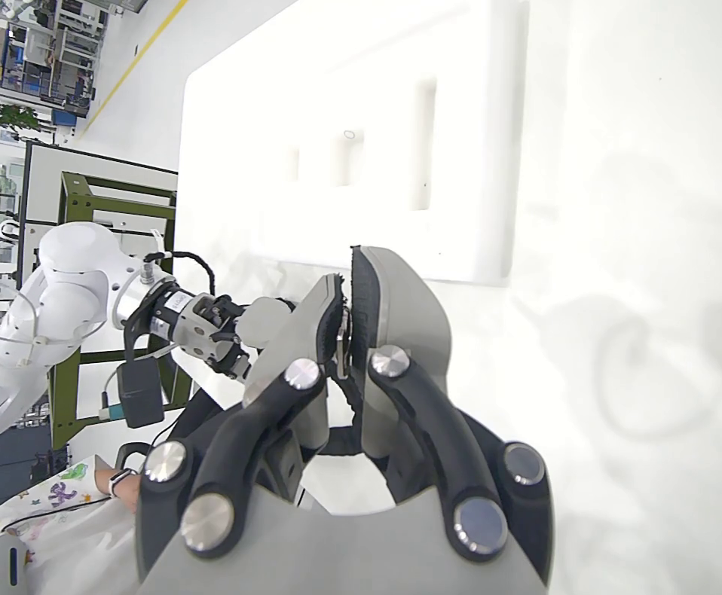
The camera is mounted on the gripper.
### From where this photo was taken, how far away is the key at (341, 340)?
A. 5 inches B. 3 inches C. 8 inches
A

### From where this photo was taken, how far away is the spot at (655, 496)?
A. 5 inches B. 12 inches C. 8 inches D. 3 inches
C

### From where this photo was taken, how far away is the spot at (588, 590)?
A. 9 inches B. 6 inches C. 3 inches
A

